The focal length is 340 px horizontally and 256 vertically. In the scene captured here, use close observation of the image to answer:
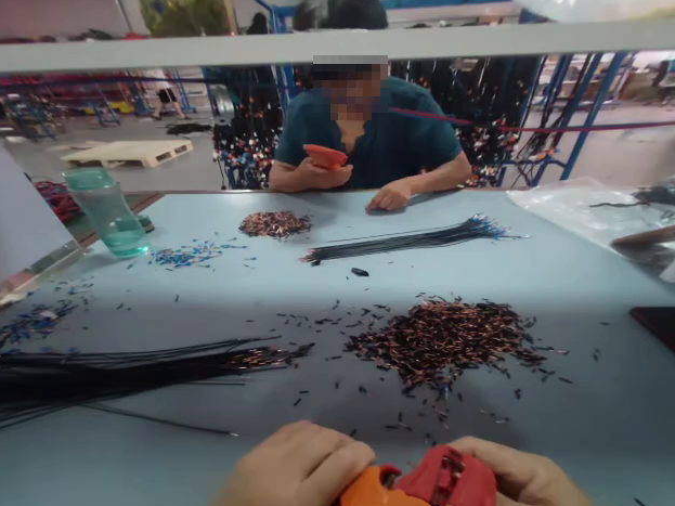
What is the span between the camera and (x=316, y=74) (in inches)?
33.68

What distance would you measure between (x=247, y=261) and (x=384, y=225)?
0.961 ft

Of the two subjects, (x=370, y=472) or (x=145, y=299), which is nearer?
(x=370, y=472)

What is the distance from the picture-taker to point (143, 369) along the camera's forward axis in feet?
1.152

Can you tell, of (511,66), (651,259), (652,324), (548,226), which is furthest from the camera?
(511,66)

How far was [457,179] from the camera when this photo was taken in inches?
35.04

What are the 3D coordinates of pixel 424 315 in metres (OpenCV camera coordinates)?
(0.111, 0.106, 0.431)

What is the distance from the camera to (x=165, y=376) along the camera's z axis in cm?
34.2

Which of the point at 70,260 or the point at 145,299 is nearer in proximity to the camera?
the point at 145,299

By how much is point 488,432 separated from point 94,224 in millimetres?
658

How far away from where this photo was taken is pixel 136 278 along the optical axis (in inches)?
21.05

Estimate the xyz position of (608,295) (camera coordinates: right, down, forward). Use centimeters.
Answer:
(37.0, 7.7, 47.1)

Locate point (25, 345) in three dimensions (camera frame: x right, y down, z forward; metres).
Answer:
(-0.383, 0.149, 0.397)

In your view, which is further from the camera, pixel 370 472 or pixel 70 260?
pixel 70 260

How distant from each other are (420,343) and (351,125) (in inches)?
28.68

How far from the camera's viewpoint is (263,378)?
0.338 m

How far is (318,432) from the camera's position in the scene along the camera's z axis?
0.741 ft

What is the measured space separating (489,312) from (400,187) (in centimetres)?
43.6

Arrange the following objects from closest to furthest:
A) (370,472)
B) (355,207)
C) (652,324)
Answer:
(370,472)
(652,324)
(355,207)

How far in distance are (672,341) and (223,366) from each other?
0.505 meters

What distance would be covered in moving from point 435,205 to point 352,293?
44.2cm

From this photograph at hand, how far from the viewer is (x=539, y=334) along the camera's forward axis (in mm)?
398

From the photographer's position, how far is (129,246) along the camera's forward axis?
629 millimetres
